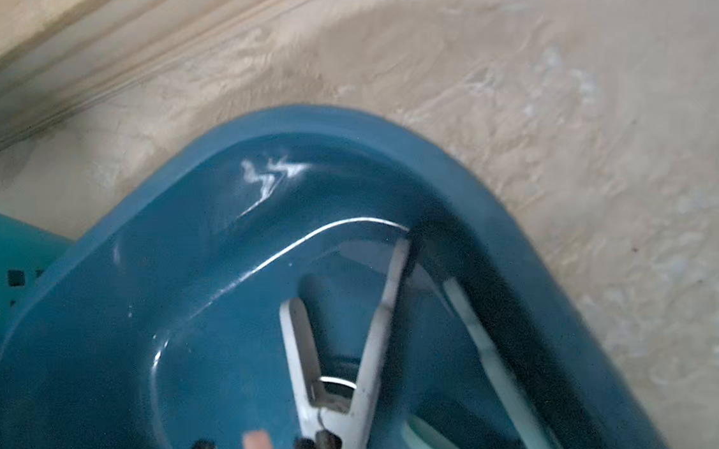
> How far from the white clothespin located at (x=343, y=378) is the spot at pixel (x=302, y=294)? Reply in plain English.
Close to 2.9 centimetres.
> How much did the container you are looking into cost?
Can't tell from the photo
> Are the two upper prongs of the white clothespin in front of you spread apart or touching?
Spread apart
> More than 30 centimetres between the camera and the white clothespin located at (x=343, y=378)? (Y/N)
N
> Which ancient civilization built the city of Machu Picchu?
The Inca civilization built Machu Picchu.
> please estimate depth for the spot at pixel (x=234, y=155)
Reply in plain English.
I'd say 10.3 centimetres.
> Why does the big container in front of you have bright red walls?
Its walls aren't red; they are dark blue.
